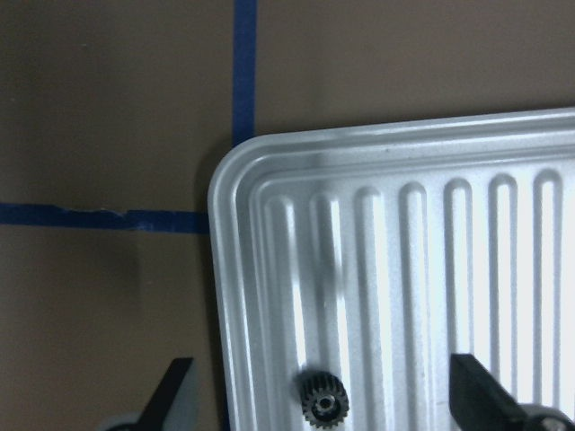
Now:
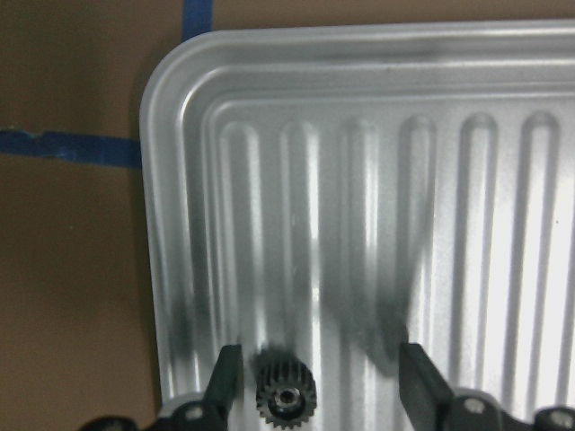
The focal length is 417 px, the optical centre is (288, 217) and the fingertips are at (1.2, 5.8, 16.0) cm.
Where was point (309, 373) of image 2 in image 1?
[341, 383]
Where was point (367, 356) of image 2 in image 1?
[385, 367]
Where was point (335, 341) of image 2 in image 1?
[359, 357]
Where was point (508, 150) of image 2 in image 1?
[480, 203]
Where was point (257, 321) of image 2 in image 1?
[298, 346]
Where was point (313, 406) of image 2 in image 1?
[346, 408]
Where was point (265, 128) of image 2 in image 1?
[298, 198]
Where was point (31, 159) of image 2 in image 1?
[118, 232]
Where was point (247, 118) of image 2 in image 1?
[284, 192]
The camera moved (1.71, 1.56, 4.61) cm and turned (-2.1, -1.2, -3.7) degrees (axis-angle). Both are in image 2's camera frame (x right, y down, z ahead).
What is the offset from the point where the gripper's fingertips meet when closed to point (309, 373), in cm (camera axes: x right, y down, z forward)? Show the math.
Match in image 1: (341, 383)
Lens distortion: small
With the camera's turn undone = (341, 383) rotated by (2.1, 1.2, 3.7) degrees = (339, 369)
Parallax in x = 339 − 309 = 30 px
Pixels from centre = 339 − 288 = 51 px
Depth = (focal length × move right − pixels from centre × move ahead) / parallax = (417 × 1.71 − 51 × 4.61) / 30 = (713.07 − 235.11) / 30 = 477.96 / 30 = 15.9 cm
Right of the camera = (x − centre x) × depth / focal length = (309 − 288) × 15.9 / 417 = 0.8 cm
Down from the camera = (y − centre y) × depth / focal length = (373 − 217) × 15.9 / 417 = 5.9 cm
From the fingertips = (right, down, depth) − fingertips = (0.8, 5.9, 15.9) − (1.2, 5.8, 16.0) = (-0.4, 0.1, -0.1) cm
Between the fingers? yes
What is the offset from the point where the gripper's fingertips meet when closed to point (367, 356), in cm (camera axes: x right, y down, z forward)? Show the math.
Match in image 1: (385, 367)
Lens distortion: small
With the camera's turn undone = (385, 367) rotated by (2.1, 1.2, 3.7) degrees = (384, 357)
Parallax in x = 384 − 367 = 17 px
Pixels from centre = 384 − 288 = 96 px
Depth = (focal length × move right − pixels from centre × move ahead) / parallax = (417 × 1.71 − 96 × 4.61) / 17 = (713.07 − 442.56) / 17 = 270.51 / 17 = 15.9 cm
Right of the camera = (x − centre x) × depth / focal length = (367 − 288) × 15.9 / 417 = 3.0 cm
Down from the camera = (y − centre y) × depth / focal length = (356 − 217) × 15.9 / 417 = 5.3 cm
From the fingertips = (right, down, depth) − fingertips = (3.0, 5.3, 15.9) − (1.2, 5.8, 16.0) = (1.8, -0.5, -0.1) cm
Between the fingers? yes
